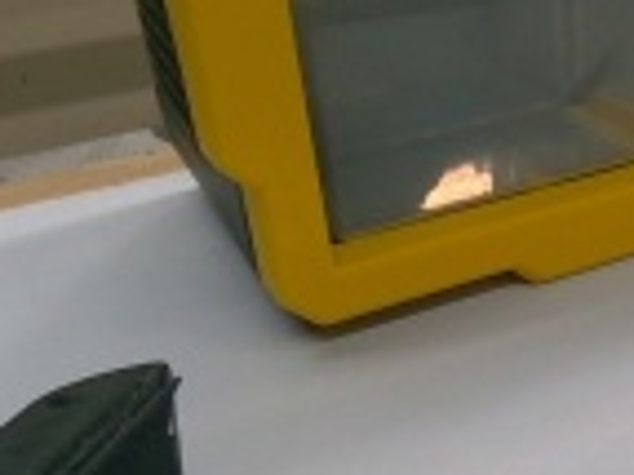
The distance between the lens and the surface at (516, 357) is 25.3 cm.
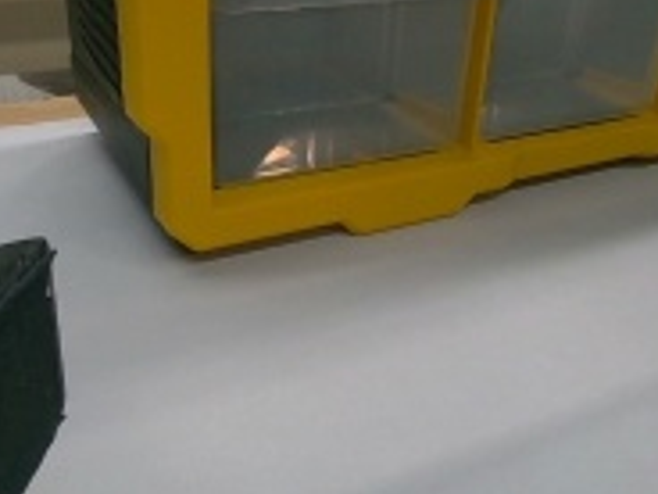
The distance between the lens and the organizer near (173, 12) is 23.3 cm.
